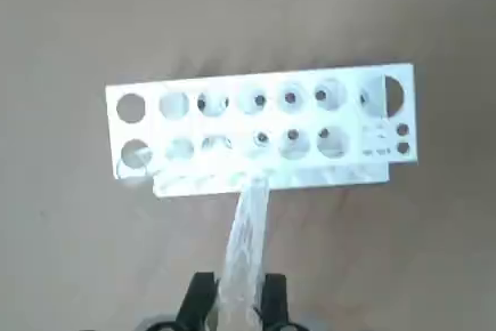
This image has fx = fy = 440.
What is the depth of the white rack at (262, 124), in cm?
31.1
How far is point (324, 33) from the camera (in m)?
0.398
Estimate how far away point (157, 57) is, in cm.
40.8
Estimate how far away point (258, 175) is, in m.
0.291
